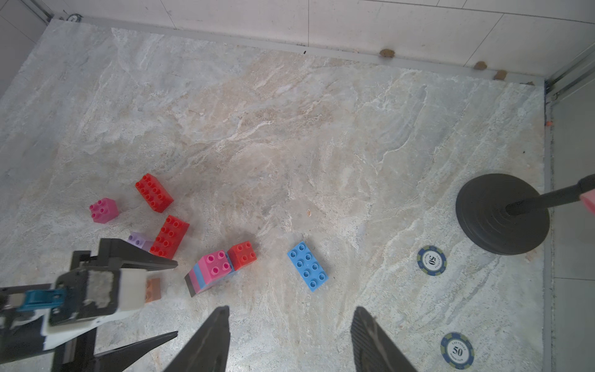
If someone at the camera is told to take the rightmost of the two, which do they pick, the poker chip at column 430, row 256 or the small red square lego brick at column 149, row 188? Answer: The poker chip.
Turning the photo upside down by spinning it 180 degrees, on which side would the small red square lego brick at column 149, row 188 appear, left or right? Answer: Right.
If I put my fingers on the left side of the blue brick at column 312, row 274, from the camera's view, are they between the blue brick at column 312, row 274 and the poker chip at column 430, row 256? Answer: No.
